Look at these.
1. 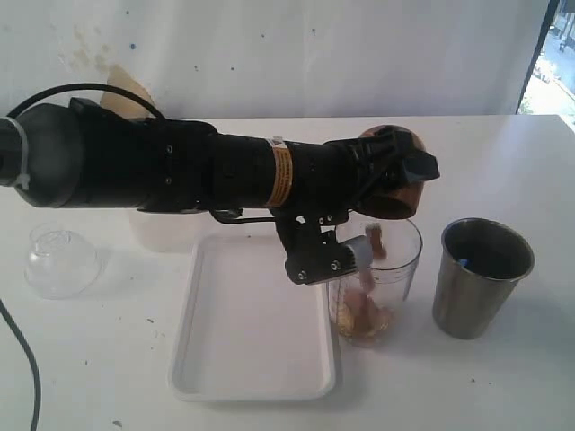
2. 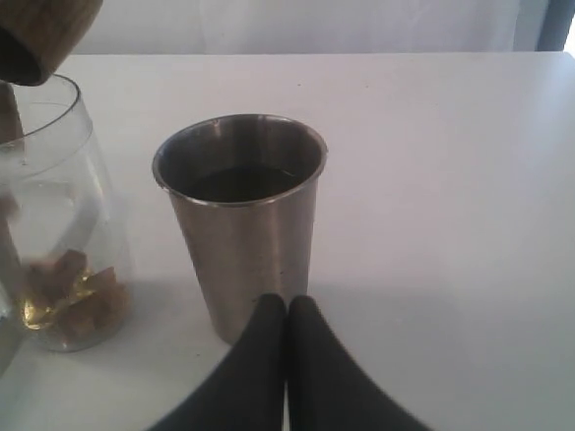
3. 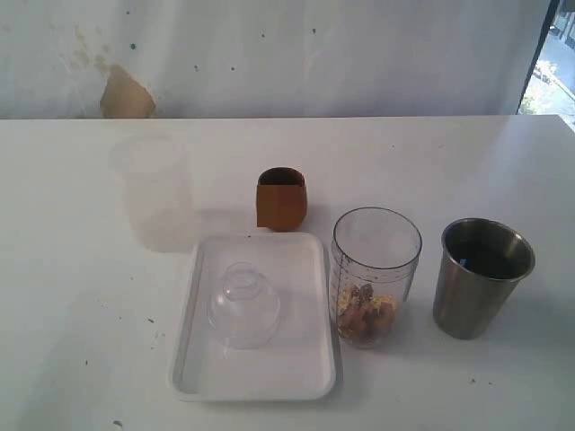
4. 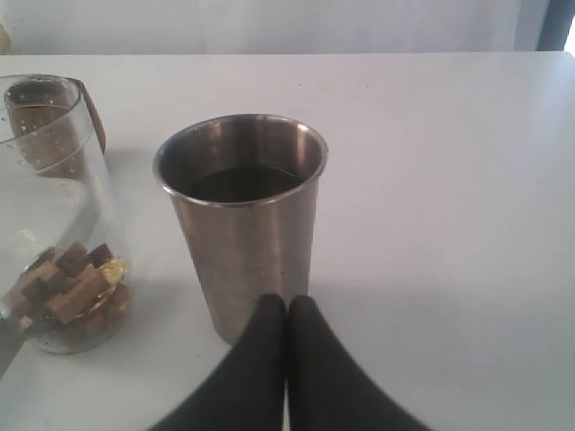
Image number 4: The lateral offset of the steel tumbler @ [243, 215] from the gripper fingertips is 1.7 centimeters to the left.
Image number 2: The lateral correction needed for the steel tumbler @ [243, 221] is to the left.
